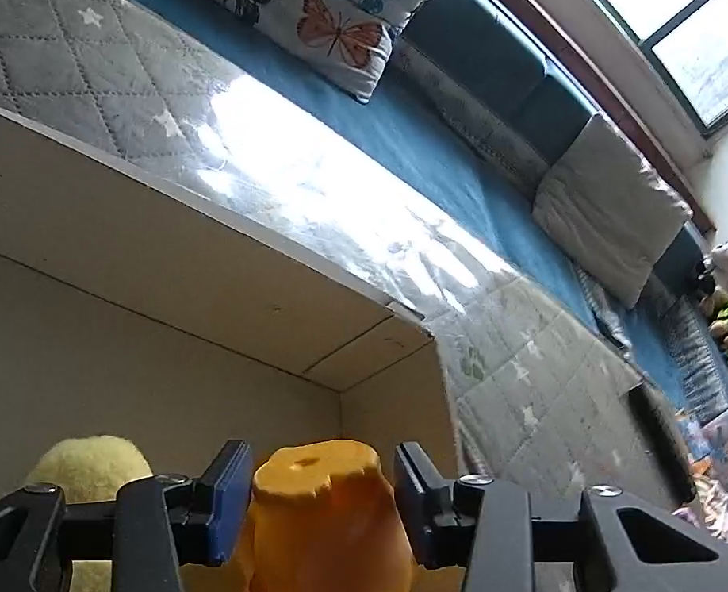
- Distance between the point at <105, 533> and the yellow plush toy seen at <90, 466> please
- 7.6cm
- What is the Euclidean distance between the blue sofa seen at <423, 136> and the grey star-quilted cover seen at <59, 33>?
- 136.0cm
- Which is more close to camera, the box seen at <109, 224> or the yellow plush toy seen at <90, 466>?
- the yellow plush toy
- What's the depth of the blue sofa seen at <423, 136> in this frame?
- 159.7cm
